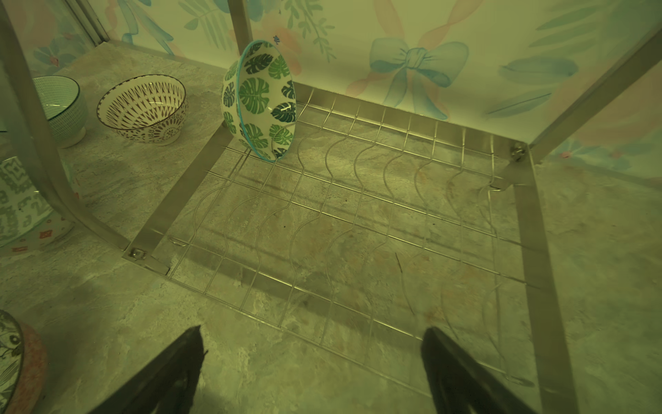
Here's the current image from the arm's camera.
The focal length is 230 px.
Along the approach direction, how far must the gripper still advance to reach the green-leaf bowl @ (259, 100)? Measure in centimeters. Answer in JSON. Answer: {"value_cm": 28.1}
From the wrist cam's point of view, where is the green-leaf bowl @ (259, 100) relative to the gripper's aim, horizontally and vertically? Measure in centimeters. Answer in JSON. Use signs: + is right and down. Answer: {"right_cm": -6.8, "down_cm": -6.6}
